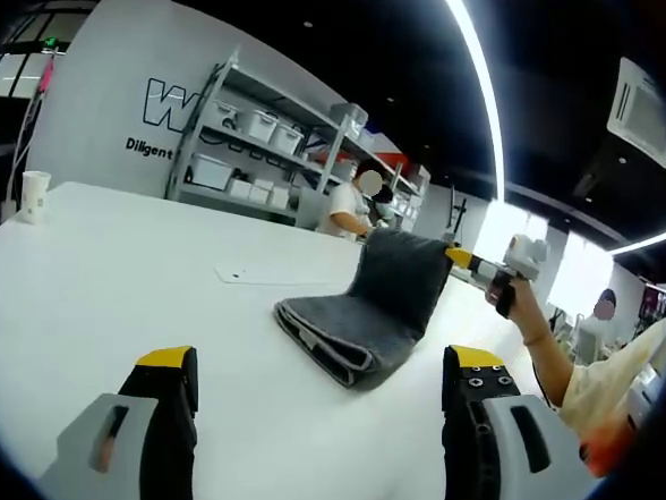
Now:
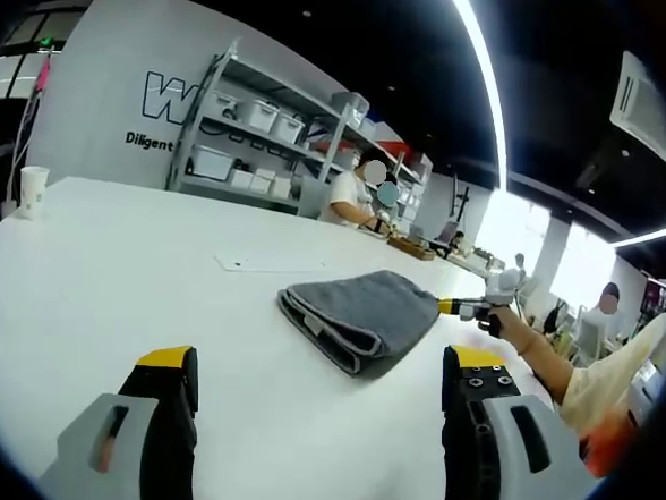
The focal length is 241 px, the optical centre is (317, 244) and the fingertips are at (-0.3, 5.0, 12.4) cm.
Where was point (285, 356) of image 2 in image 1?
[282, 367]
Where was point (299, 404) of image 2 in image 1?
[295, 413]
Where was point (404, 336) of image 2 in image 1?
[396, 351]
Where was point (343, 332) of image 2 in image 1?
[336, 347]
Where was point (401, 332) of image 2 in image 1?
[393, 347]
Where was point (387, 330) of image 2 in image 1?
[379, 345]
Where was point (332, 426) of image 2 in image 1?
[327, 435]
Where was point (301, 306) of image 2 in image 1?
[296, 321]
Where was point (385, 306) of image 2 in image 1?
[378, 321]
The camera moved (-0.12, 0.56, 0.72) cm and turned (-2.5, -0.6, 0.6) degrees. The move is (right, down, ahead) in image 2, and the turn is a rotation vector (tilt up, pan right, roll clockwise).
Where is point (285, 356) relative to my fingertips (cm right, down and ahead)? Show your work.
Same point in image 1: (282, 367)
Lens distortion: too large to triangulate
Estimated depth: about 22.1 cm
Right of the camera: about -3.1 cm
Down from the camera: about 11.2 cm
Offset = (right, down, depth) - fingertips = (-3.1, 11.2, 22.1) - (-0.3, 5.0, 12.4) = (-2.8, 6.2, 9.7) cm
Is that point where the fingertips would close? no
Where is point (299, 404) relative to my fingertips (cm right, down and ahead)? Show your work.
Same point in image 1: (295, 413)
Lens distortion: too large to triangulate
Estimated depth: about 16.5 cm
Right of the camera: about -1.4 cm
Down from the camera: about 13.0 cm
Offset = (right, down, depth) - fingertips = (-1.4, 13.0, 16.5) - (-0.3, 5.0, 12.4) = (-1.1, 8.0, 4.1) cm
Is that point where the fingertips would close? no
